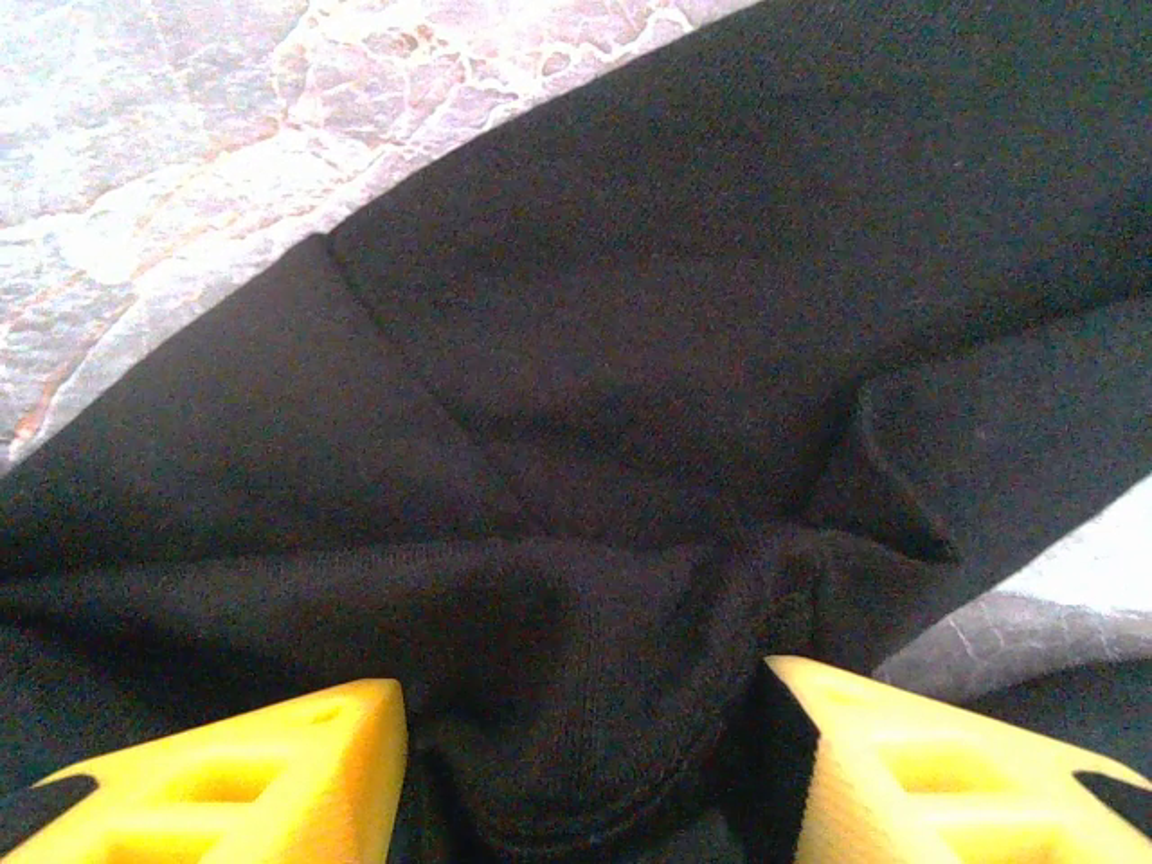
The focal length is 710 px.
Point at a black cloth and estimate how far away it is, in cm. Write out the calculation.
Location: (738, 359)
Edges: (435, 165), (748, 689)
Size in pixels = √((748 − 435)² + (689 − 165)²) = 610 px
Physical size ≈ 8.3 cm
Distance from the camera = focal length × physical size / size in pixels = 710 × 8.3 / 610 = 9.7 cm
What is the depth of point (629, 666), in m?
0.09
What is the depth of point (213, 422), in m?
0.10
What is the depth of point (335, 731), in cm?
7.4
